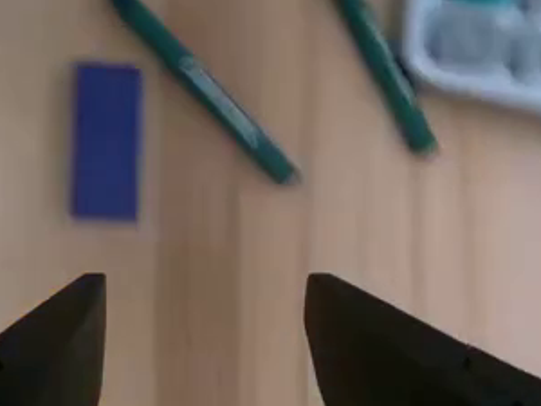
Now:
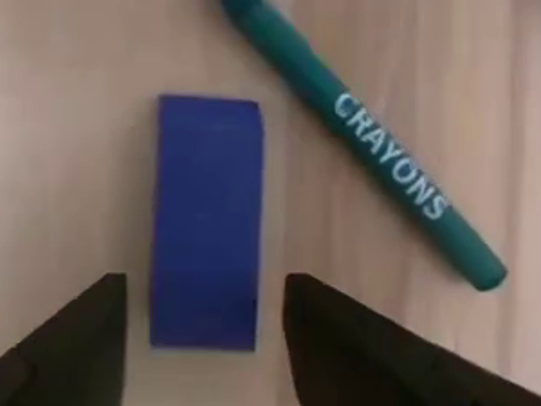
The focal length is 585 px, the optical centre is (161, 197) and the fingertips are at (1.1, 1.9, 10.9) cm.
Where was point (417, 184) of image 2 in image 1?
[237, 116]
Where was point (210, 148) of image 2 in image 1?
[108, 97]
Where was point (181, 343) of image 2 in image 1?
[91, 214]
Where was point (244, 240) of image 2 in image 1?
[129, 152]
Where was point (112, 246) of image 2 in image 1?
[45, 157]
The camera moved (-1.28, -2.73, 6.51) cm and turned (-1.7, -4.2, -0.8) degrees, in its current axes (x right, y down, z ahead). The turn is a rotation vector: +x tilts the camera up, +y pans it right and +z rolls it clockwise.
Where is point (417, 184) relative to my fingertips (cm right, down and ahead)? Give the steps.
Same point in image 1: (237, 116)
Lens distortion: small
Without the rotation = (237, 116) rotated by (1.7, 4.2, 0.8) degrees = (283, 98)
Parallax in x = 283 − 417 = -134 px
Pixels from centre = 283 − 161 = 122 px
Depth = (focal length × move right − pixels from centre × move ahead) ÷ parallax = (585 × (-1.28) − 122 × 6.51) ÷ (-134) = (-748.8 − 794.22) ÷ (-134) = -1543.02 ÷ (-134) = 11.5 cm
Right of the camera = (x − centre x) × depth ÷ focal length = (417 − 161) × 11.5 ÷ 585 = 5.0 cm
Down from the camera = (y − centre y) × depth ÷ focal length = (184 − 197) × 11.5 ÷ 585 = -0.3 cm
From the fingertips = (right, down, depth) − fingertips = (5.0, -0.3, 11.5) − (1.1, 1.9, 10.9) = (3.9, -2.2, 0.6) cm
If I closed now, would that point be between the fingertips? maybe
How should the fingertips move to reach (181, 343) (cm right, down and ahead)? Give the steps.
Same point in image 1: (91, 214)
Lens distortion: small
Without the rotation = (91, 214) rotated by (1.7, 4.2, 0.8) degrees = (134, 196)
Parallax in y = 196 − 343 = -147 px
Pixels from centre = 196 − 197 = -1 px
Depth = (focal length × move down − pixels from centre × move ahead) ÷ parallax = (585 × (-2.73) − (-1) × 6.51) ÷ (-147) = (-1597.05 − (-6.51)) ÷ (-147) = -1590.54 ÷ (-147) = 10.8 cm
Right of the camera = (x − centre x) × depth ÷ focal length = (181 − 161) × 10.8 ÷ 585 = 0.4 cm
Down from the camera = (y − centre y) × depth ÷ focal length = (343 − 197) × 10.8 ÷ 585 = 2.7 cm
From the fingertips = (right, down, depth) − fingertips = (0.4, 2.7, 10.8) − (1.1, 1.9, 10.9) = (-0.7, 0.8, -0.1) cm
If I closed now, would that point be between the fingertips? yes
